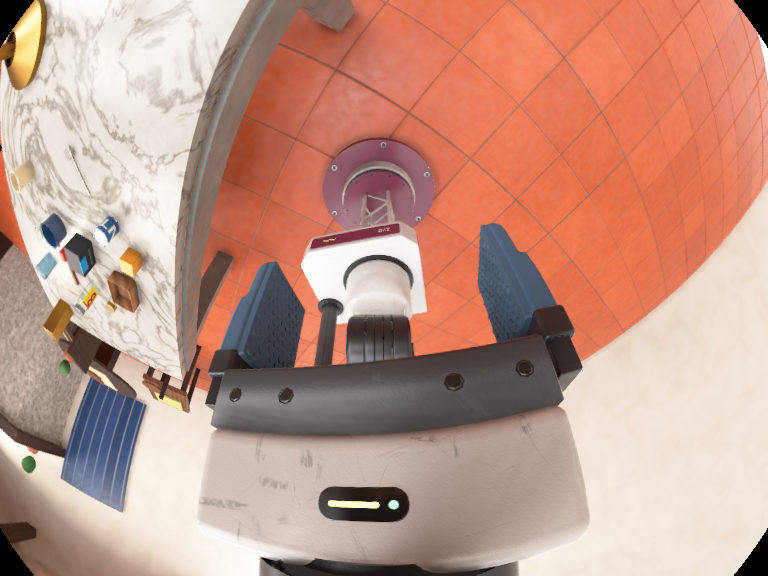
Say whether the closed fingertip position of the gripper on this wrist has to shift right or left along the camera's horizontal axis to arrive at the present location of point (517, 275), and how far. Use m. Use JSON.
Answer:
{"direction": "right", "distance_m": 0.047}

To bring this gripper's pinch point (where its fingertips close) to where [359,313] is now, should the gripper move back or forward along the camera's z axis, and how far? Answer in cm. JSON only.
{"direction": "forward", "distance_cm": 55.3}

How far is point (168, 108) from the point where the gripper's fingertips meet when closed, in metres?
0.51

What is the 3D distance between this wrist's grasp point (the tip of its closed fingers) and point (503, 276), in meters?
0.06

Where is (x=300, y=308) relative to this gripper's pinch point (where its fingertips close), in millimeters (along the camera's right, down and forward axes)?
(-44, 19, 12)

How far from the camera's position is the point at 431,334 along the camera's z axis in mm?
2249

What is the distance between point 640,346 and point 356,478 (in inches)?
152.80

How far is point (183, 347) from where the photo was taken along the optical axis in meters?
0.93

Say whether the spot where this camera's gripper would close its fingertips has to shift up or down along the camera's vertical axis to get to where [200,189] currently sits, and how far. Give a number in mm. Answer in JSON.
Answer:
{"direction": "up", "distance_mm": 206}

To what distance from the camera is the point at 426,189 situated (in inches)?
50.49

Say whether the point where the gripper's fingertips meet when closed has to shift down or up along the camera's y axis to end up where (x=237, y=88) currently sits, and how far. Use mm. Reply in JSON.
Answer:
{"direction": "up", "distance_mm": 360}

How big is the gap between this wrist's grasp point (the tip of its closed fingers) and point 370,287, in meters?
0.57

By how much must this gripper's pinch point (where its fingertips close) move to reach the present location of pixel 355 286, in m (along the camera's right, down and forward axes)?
(-0.073, 0.004, 0.581)

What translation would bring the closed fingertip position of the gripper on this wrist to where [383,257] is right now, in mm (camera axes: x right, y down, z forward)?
(0, -77, 626)

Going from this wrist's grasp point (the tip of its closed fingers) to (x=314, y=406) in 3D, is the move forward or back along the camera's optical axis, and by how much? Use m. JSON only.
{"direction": "back", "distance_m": 0.069}

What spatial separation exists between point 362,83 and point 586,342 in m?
3.33

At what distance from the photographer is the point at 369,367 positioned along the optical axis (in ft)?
0.22

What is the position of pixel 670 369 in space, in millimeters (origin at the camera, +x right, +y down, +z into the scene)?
(3263, 928, 1765)

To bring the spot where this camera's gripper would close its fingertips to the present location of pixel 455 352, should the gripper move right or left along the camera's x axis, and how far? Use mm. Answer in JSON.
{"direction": "right", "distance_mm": 19}

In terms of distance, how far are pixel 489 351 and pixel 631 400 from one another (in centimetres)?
376.7
